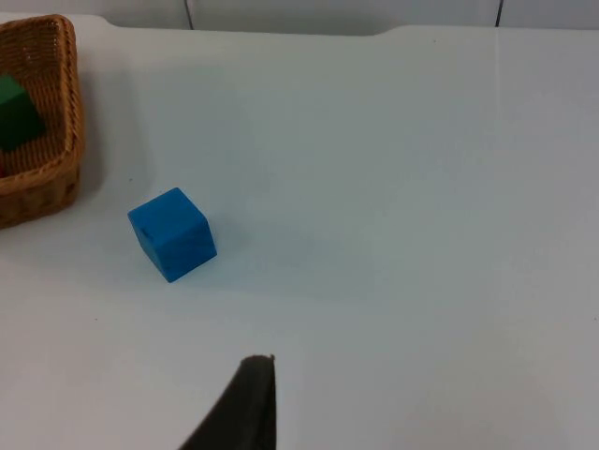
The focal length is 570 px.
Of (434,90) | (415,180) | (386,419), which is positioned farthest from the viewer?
(434,90)

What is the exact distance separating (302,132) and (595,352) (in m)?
0.342

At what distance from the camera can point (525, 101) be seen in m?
0.606

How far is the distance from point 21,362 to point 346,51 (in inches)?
19.25

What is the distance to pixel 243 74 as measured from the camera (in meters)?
0.677

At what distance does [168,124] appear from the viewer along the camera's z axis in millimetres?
628

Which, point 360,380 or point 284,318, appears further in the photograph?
point 284,318

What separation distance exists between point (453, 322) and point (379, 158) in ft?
0.641

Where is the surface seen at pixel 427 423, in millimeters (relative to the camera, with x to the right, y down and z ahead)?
(88, 125, 394)

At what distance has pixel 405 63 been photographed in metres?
0.667

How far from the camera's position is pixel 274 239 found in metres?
0.510

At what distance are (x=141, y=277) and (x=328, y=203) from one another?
0.181 m

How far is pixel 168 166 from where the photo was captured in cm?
58.4

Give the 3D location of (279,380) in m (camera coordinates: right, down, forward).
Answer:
(-0.014, 0.103, 0.423)

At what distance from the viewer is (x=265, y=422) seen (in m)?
0.092

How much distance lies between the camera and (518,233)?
494mm

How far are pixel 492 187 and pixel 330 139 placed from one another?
0.168 m

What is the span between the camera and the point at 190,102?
650 millimetres

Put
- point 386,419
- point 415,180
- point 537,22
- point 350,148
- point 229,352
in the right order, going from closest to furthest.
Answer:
point 386,419
point 229,352
point 415,180
point 350,148
point 537,22

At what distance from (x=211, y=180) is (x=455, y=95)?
280 millimetres

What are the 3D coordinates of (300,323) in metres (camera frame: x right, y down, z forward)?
(0.002, 0.066, 0.452)

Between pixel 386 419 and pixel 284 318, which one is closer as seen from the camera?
pixel 386 419
